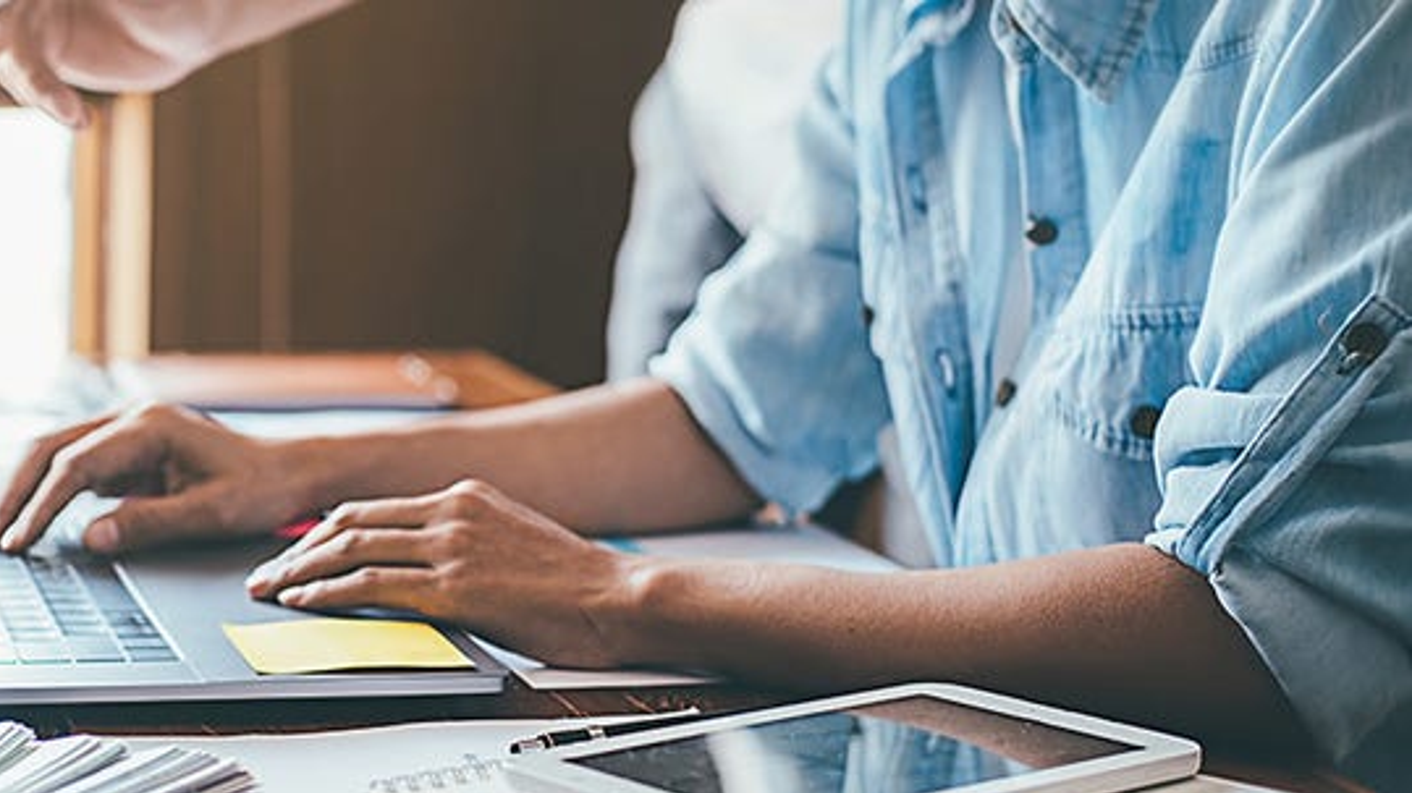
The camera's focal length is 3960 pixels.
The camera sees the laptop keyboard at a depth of 1.37 m.
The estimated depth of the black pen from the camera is 1.19 m.
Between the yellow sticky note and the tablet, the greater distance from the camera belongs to the yellow sticky note.
